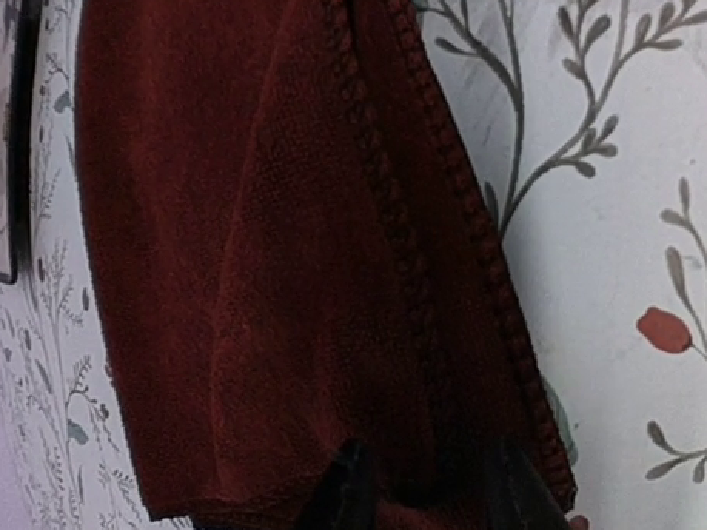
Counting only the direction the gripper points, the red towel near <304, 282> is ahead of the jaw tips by one inch.
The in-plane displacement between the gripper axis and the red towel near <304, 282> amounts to one inch left and one inch up.
